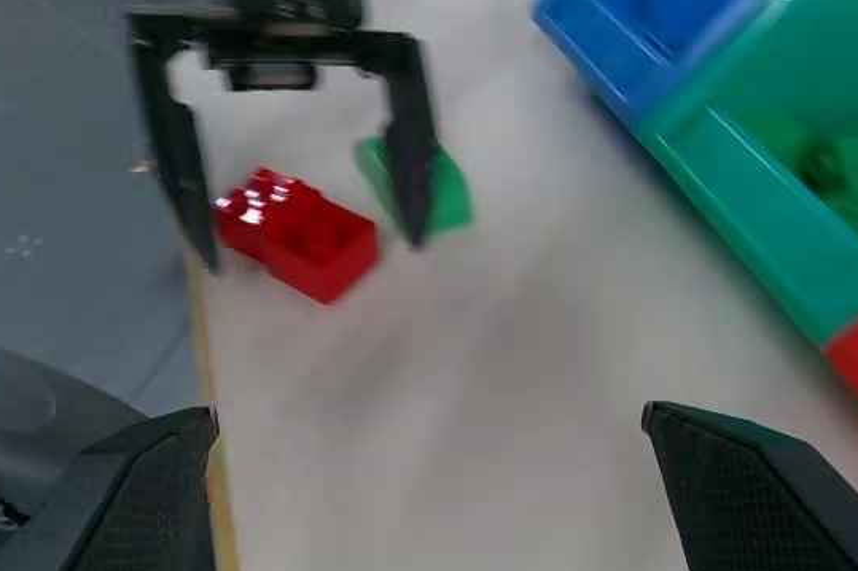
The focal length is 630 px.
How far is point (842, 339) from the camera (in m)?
0.186
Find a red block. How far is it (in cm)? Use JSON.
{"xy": [296, 236], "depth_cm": 23.0}
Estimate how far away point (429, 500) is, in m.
0.184
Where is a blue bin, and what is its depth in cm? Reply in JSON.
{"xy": [620, 48], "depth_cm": 26.3}
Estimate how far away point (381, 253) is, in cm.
24.6
